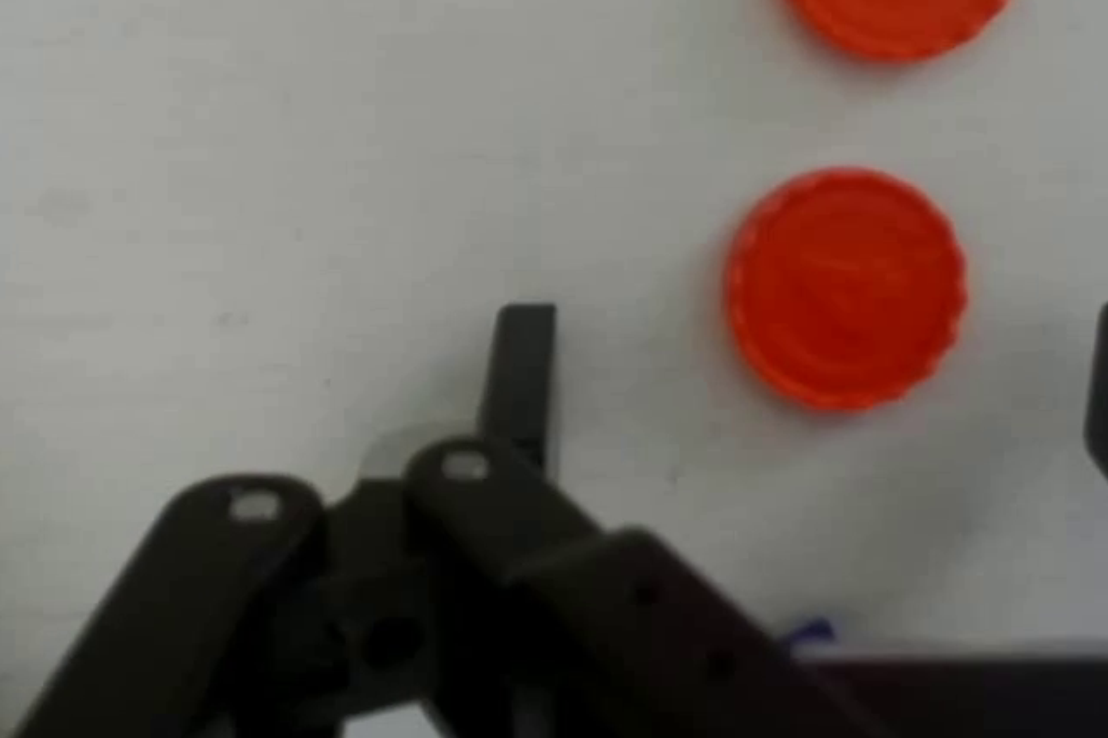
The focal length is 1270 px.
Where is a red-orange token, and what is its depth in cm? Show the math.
Position in the image: (846, 260)
Edges: (759, 375), (931, 203)
Span in pixels = sqrt((931 - 759)**2 + (375 - 203)**2) = 243 px
Actual span ~ 3.2 cm
Depth = focal length * actual span / span in pixels = 1270 * 3.2 / 243 = 16.7 cm
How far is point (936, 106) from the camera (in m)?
0.167
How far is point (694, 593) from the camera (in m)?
0.094
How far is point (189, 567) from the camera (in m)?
0.103
